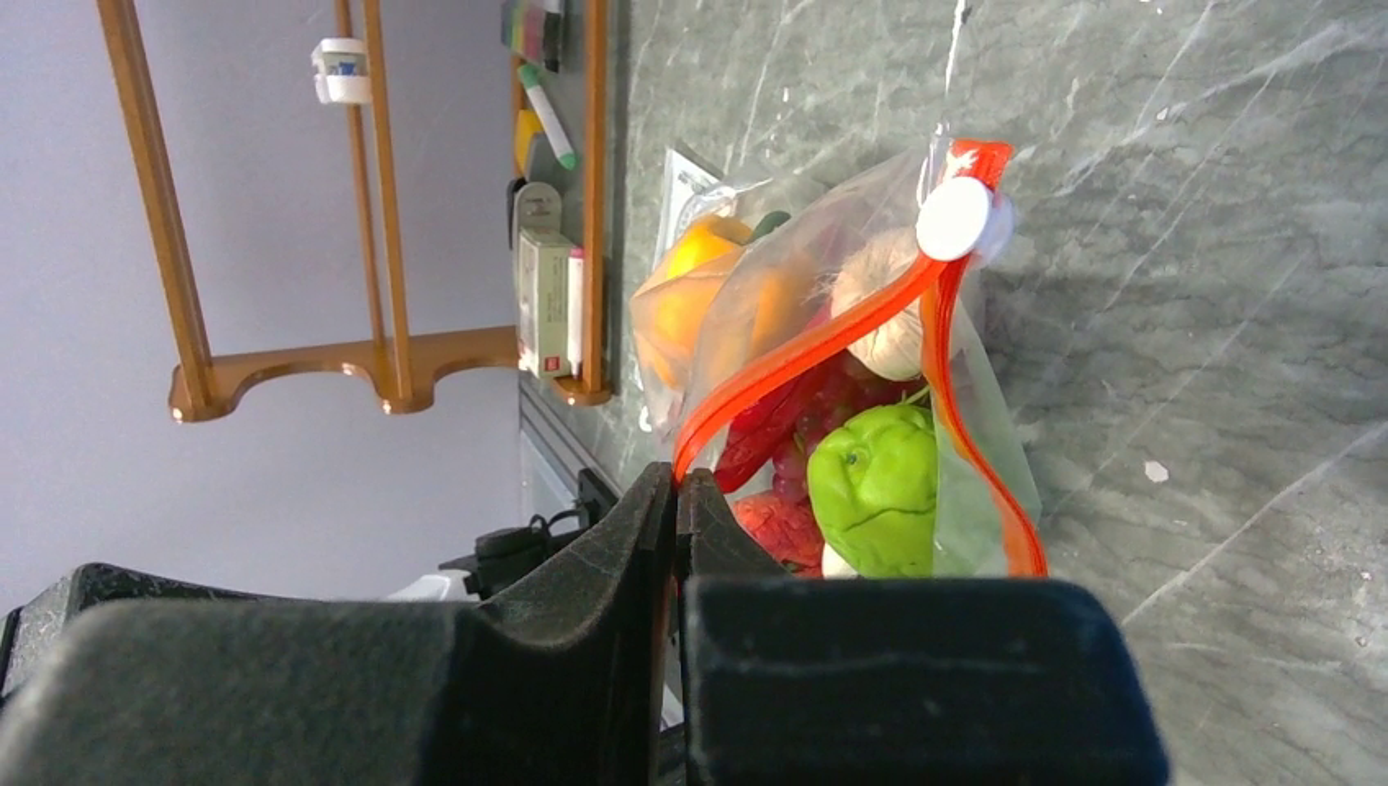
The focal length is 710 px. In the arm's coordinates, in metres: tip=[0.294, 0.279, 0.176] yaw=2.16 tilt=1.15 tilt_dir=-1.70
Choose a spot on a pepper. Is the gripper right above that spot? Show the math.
Pepper: pixel (874, 462)
Where the gripper would land: (1128, 388)
Offset right in the image ≈ -0.046 m
Offset up in the image ≈ -0.027 m
Image right, in the arm's axes = (cos(yaw), sin(yaw)) = (cos(2.16), sin(2.16)) = (-0.556, 0.831)
Image up, in the arm's axes = (-sin(yaw), cos(yaw)) = (-0.831, -0.556)
Move = offset right × image right + offset up × image up = -0.046 × (-0.556, 0.831) + (-0.027) × (-0.831, -0.556) = (0.048, -0.023) m
New position = tip + move = (0.294, 0.279) + (0.048, -0.023) = (0.342, 0.256) m
Length of the move = √(0.048² + (-0.023)²) = 0.053 m
Lined up (within 0.02 m)? 0.053 ≥ 0.02, so no
